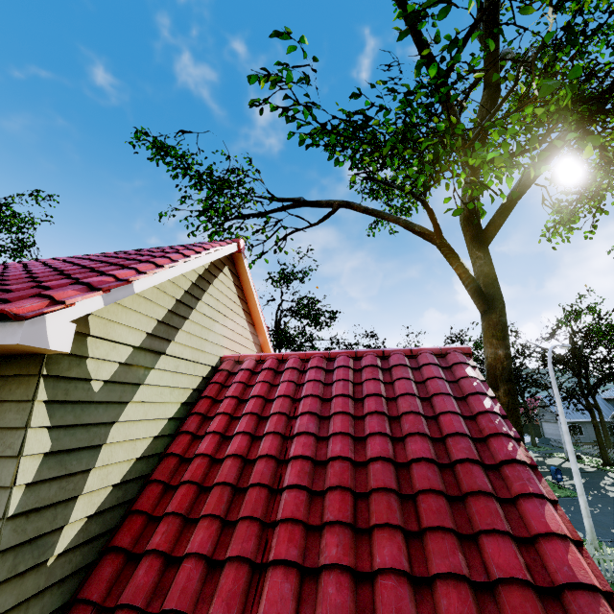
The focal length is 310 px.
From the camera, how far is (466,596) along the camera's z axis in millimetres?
2822

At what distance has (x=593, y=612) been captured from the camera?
2.61 meters

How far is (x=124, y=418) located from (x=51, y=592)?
1.71m

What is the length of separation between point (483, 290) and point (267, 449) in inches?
432

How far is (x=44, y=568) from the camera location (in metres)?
3.02

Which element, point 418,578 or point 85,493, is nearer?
point 418,578

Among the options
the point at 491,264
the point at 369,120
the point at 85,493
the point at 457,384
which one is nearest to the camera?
the point at 85,493

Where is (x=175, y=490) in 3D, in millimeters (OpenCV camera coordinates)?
(-1826, 2543, 4250)

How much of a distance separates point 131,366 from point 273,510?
2.71 metres

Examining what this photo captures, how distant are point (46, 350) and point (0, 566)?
186 cm

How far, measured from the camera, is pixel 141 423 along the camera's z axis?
14.6ft

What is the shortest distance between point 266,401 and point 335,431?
4.98ft

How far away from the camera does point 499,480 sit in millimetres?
3799

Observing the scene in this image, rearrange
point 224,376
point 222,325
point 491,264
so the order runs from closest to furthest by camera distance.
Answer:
point 224,376, point 222,325, point 491,264

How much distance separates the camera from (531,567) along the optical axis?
3.00m

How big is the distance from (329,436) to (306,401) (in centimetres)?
82

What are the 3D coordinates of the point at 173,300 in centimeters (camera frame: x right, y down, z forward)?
(-234, -11, 536)

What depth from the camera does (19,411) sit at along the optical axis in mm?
3008

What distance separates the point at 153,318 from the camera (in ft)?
15.8

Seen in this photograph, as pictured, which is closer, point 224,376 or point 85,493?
point 85,493

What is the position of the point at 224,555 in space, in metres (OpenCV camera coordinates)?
(-0.91, 2.77, 3.42)

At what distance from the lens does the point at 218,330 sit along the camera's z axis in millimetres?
6965

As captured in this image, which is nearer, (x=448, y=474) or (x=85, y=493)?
(x=85, y=493)
